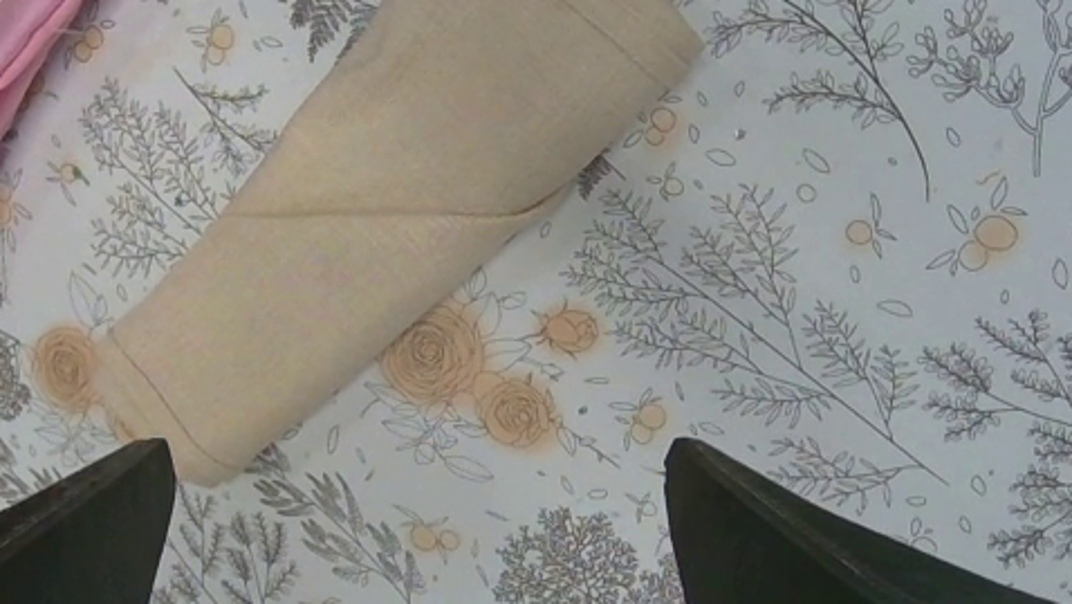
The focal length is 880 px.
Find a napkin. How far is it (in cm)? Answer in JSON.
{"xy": [521, 43], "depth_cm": 29.8}
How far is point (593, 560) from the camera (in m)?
0.35
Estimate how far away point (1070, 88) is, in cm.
28.1
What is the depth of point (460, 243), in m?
0.32
